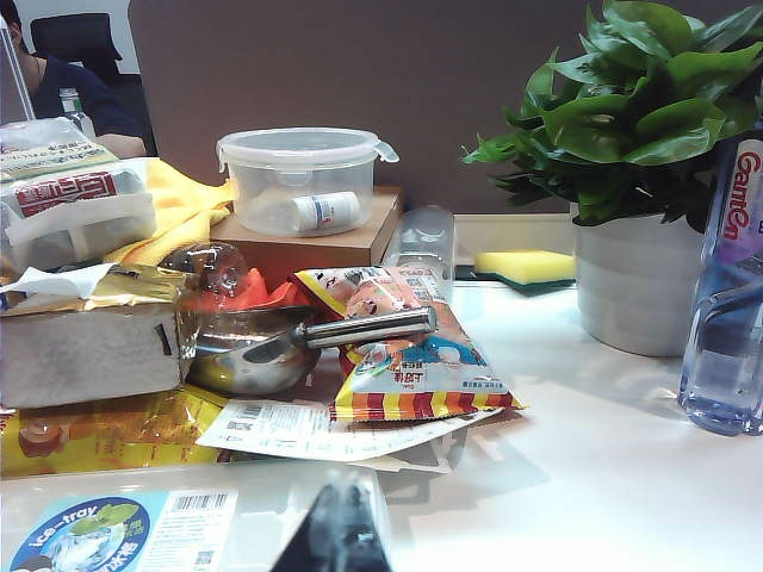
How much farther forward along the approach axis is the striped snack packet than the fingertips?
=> 22.7 centimeters.
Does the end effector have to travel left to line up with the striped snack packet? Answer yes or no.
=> No.
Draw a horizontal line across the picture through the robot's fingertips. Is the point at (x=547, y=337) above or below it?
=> Above.
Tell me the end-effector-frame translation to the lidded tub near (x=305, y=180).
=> 7.7 centimeters left, then 9.9 centimeters down, then 41.6 centimeters forward.
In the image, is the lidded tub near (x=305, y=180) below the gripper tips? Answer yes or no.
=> No.
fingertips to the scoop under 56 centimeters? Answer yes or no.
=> Yes.
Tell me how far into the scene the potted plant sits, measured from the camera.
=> 36.2 centimeters.
